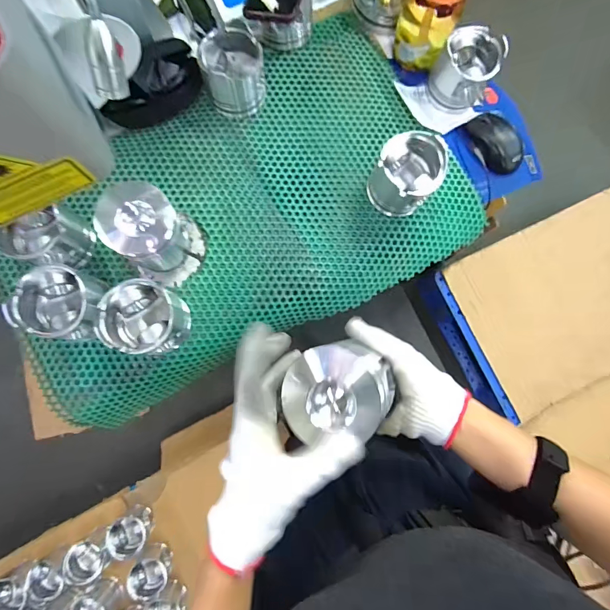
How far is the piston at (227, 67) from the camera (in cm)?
56.4
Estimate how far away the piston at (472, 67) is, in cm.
60.2
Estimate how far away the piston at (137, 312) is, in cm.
49.2
